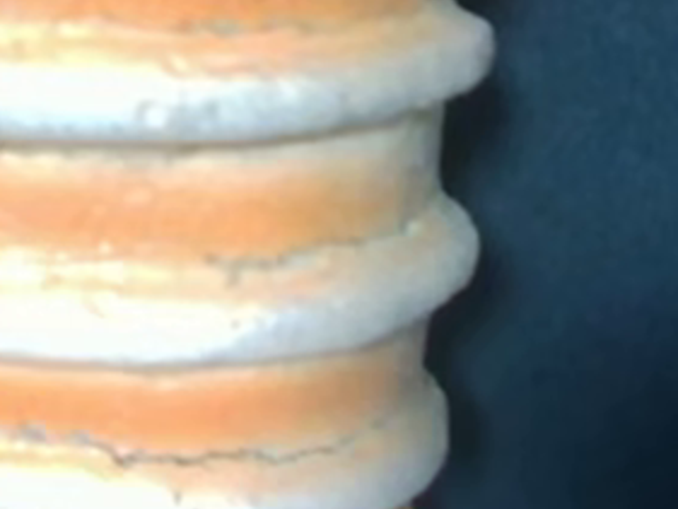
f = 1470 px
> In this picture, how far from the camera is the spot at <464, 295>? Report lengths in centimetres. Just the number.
17.5
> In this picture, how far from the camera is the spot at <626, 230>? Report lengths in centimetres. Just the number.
17.7
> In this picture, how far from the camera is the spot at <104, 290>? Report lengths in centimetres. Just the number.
11.4
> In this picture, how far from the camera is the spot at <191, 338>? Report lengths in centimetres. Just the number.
11.5
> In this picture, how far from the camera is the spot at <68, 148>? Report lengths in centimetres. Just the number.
11.1
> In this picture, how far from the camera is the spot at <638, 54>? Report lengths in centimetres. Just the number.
17.1
